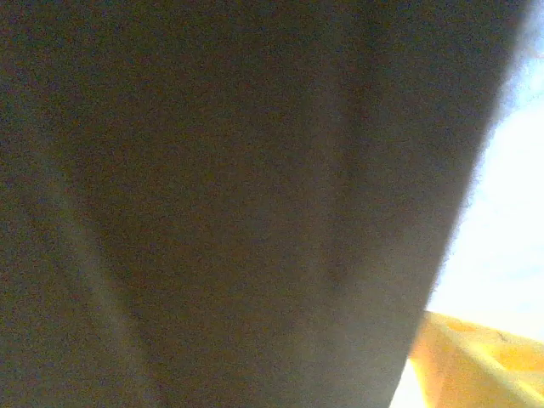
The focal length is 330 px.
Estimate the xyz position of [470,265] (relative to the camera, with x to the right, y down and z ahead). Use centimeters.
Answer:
(11.2, 3.5, 18.7)

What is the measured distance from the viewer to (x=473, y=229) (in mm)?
175

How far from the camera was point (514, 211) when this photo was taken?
0.163 meters

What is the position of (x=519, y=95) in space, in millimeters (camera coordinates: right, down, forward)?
(103, -45, 137)

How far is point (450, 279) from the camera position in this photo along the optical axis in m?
0.196

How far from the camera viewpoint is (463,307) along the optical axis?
0.204 meters

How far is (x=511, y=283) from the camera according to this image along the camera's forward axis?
18.5 centimetres

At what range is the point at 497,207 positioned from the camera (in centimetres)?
16.4

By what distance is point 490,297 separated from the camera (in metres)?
0.194

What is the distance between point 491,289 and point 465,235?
1.66 inches

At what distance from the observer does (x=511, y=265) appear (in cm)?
17.9

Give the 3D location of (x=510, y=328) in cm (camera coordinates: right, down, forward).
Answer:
(14.5, 7.6, 20.1)

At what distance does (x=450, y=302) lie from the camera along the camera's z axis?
0.205 meters
